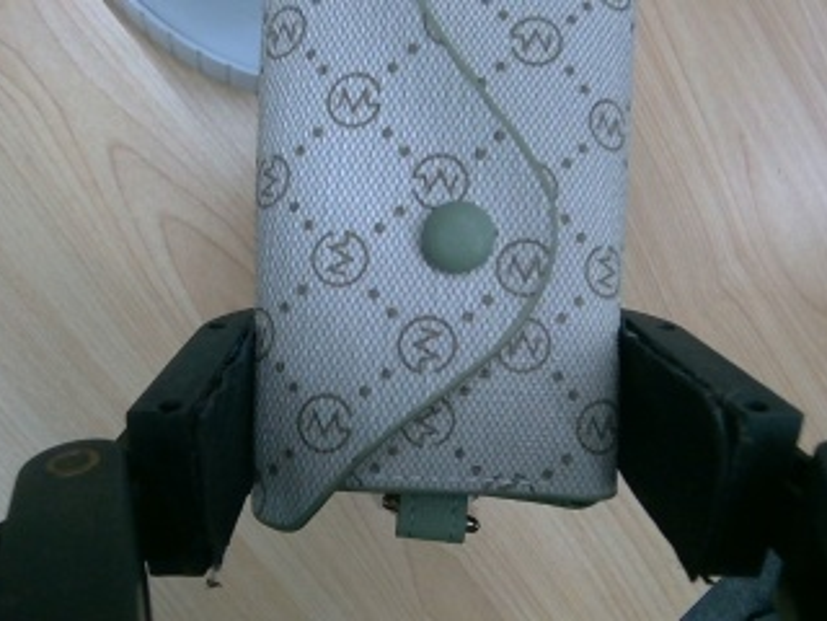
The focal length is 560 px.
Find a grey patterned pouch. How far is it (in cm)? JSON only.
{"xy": [440, 244], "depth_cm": 7.8}
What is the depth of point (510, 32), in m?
0.079
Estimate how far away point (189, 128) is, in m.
0.192
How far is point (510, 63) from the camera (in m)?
0.079
